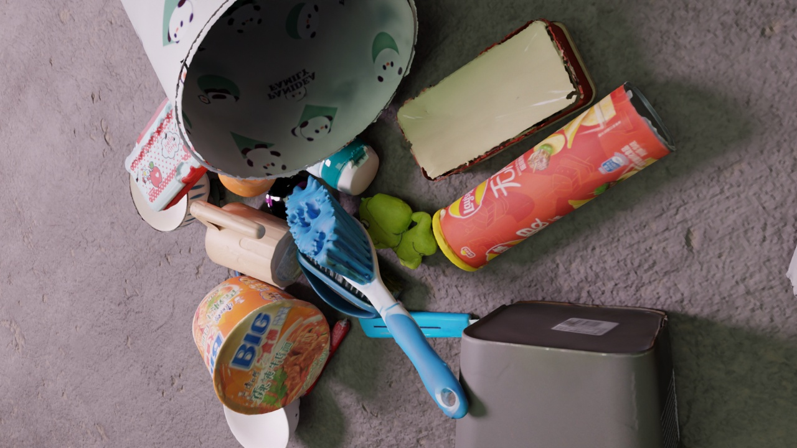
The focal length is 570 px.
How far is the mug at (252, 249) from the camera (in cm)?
69.7
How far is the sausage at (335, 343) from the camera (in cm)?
74.3
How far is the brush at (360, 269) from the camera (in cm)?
54.8
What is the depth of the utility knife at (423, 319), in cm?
64.6
